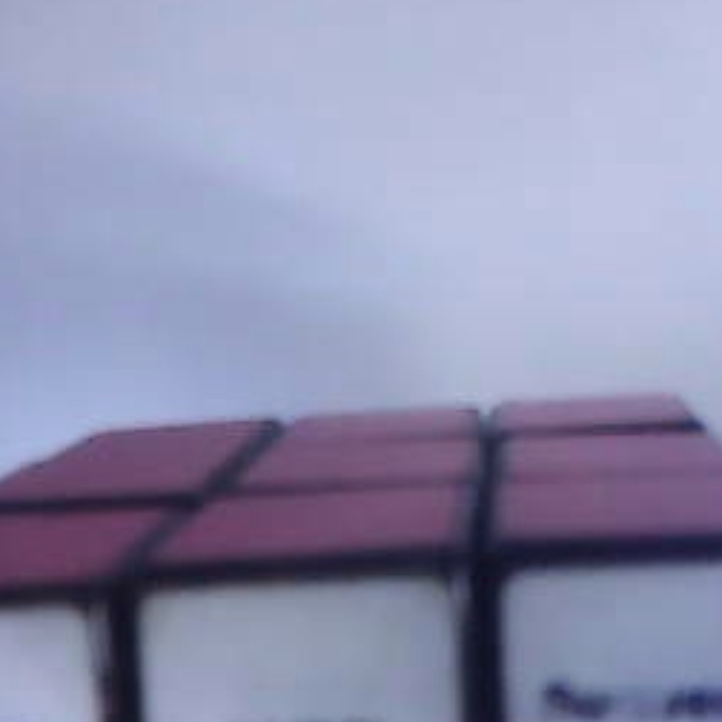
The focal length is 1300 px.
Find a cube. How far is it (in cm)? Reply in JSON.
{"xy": [296, 617], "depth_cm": 7.2}
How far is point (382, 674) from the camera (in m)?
0.072
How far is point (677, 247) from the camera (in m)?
0.186
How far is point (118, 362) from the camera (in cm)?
18.2
